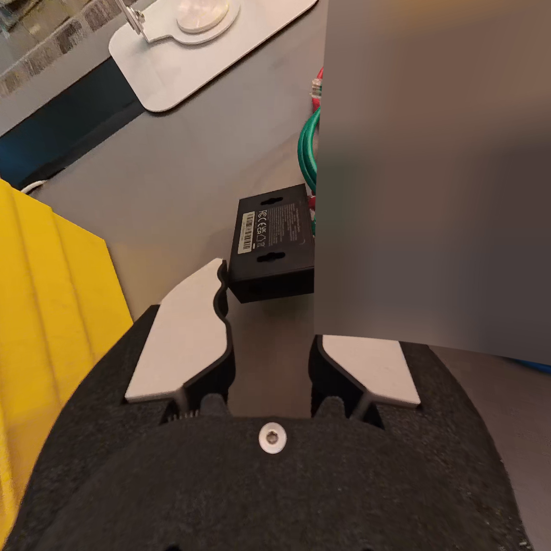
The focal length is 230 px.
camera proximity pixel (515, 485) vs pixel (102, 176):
pixel (515, 485)
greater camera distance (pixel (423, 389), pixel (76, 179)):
pixel (76, 179)
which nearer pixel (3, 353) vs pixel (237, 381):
pixel (3, 353)
